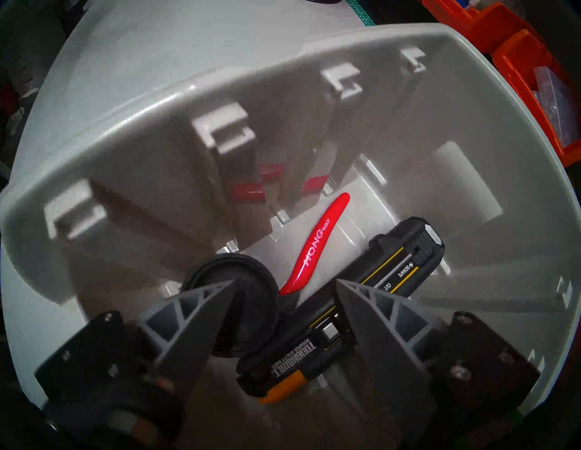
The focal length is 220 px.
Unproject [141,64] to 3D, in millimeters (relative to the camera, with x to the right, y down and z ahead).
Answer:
(-159, -175, 203)

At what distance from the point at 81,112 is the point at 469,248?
14.43 inches

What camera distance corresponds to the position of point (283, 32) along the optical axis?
0.802 feet

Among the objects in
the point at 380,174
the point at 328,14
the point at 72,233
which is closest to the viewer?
the point at 72,233

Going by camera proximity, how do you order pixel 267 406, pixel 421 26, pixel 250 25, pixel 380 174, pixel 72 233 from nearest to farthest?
1. pixel 72 233
2. pixel 421 26
3. pixel 267 406
4. pixel 380 174
5. pixel 250 25

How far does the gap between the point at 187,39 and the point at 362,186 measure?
0.262 meters

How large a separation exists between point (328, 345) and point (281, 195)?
0.095m

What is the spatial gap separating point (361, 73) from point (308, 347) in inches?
5.54

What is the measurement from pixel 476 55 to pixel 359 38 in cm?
7.9

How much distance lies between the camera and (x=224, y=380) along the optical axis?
0.443ft

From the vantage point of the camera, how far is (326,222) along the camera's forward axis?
6.60 inches

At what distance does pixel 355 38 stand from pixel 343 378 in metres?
0.193

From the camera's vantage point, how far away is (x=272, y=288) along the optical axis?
12.4 centimetres

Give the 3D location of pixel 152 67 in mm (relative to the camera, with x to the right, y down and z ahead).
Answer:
(-144, -168, 204)

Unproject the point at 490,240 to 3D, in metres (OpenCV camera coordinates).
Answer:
(0.137, 0.012, 0.128)

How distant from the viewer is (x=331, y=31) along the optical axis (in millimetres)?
259

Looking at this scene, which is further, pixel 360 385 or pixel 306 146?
pixel 360 385

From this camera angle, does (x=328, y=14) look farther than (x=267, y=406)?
Yes

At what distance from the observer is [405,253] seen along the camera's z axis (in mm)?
148

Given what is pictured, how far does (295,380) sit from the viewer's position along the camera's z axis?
120mm

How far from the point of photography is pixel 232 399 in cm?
13.0

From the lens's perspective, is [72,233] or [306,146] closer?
[72,233]

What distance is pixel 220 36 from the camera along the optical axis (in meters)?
0.229
